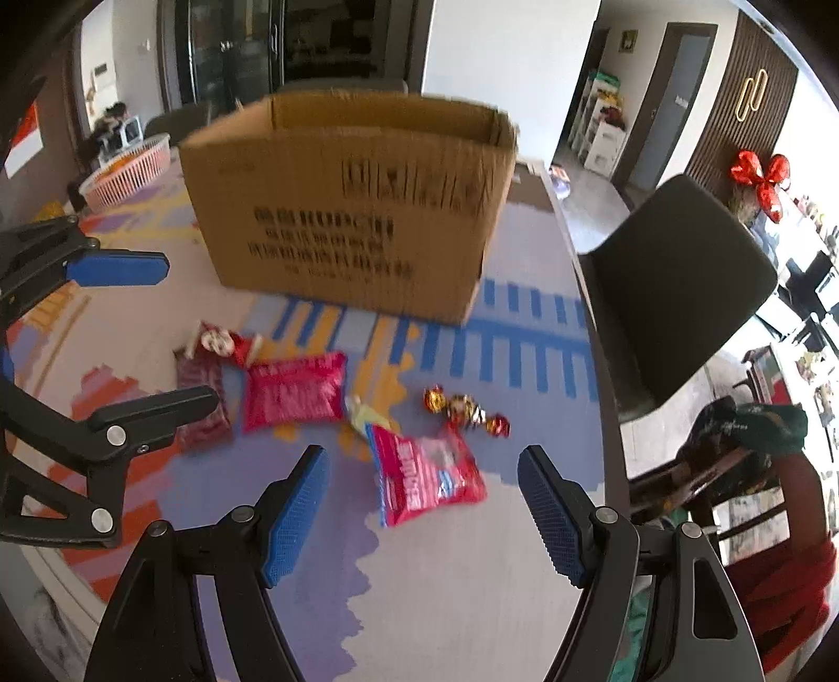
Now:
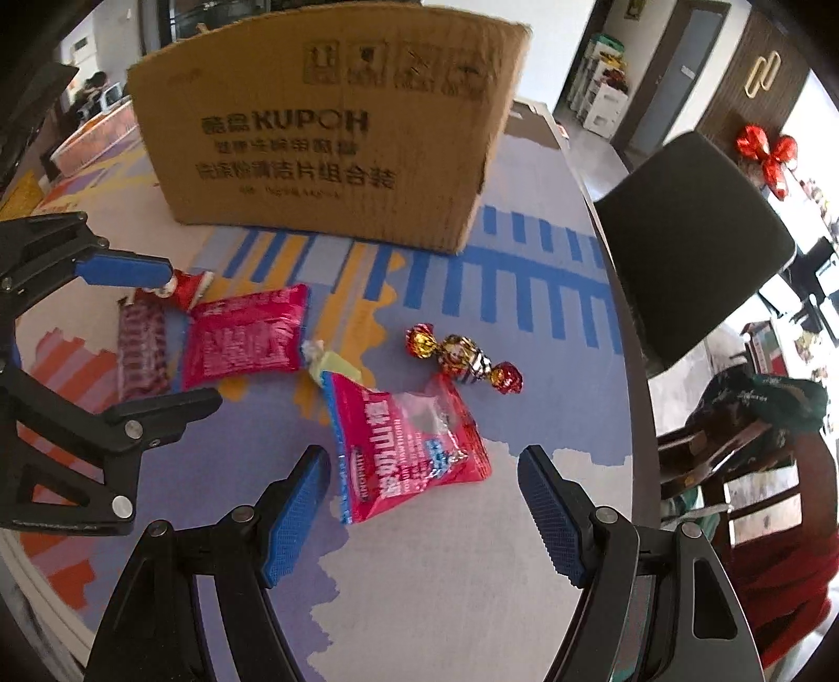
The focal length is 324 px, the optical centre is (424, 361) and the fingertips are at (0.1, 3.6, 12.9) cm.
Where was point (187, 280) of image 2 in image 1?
[242, 342]
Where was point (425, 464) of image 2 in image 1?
[438, 487]
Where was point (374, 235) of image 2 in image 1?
[395, 310]
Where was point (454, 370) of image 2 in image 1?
[459, 421]
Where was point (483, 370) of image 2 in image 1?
[480, 420]
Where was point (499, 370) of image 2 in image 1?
[492, 419]
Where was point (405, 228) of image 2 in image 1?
[420, 307]
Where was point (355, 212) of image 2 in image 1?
[381, 294]
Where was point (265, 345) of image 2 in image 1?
[315, 400]
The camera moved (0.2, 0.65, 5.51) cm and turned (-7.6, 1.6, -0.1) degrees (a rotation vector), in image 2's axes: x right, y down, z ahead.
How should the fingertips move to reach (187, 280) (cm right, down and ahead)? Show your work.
Same point in image 1: (242, 342)
Lens distortion: too large to triangulate
Depth ~ 15.6 cm
Right of the camera ~ -14.6 cm
Down from the camera ~ -5.0 cm
Offset = (right, down, depth) - fingertips = (-14.6, -5.0, 15.6) - (0.1, 3.6, 12.9) = (-14.7, -8.6, 2.7) cm
Between the fingers? no
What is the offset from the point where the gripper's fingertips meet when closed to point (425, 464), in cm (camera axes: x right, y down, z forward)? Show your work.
Same point in image 1: (438, 487)
Lens distortion: too large to triangulate
Depth ~ 12.2 cm
Right of the camera = (x - centre x) * depth / focal length = (425 - 424) * 12.2 / 324 = 0.0 cm
Down from the camera = (y - centre y) * depth / focal length = (464 - 361) * 12.2 / 324 = 3.9 cm
Offset = (right, down, depth) - fingertips = (0.0, 3.9, 12.2) - (0.1, 3.6, 12.9) = (-0.1, 0.3, -0.7) cm
Between the fingers? yes
